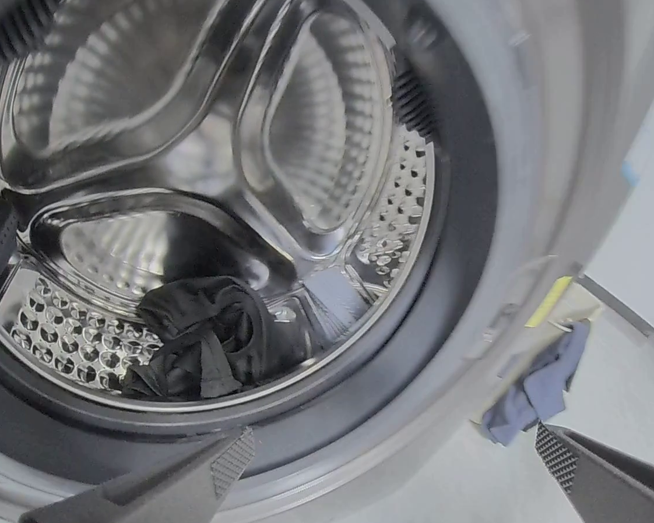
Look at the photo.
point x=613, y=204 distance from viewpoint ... 16.8 centimeters
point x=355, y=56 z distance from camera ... 34.3 centimeters
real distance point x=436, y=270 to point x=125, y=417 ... 25.4 centimeters
